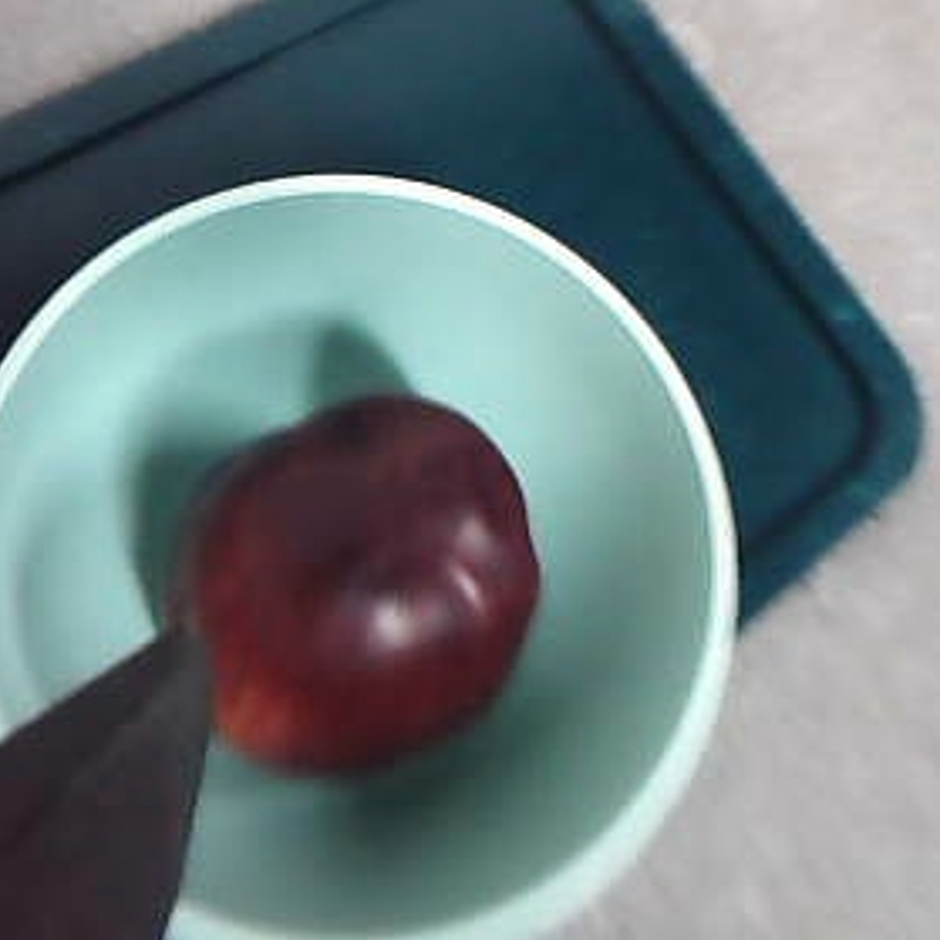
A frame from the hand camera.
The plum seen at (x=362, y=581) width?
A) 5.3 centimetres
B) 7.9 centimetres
A) 5.3 centimetres
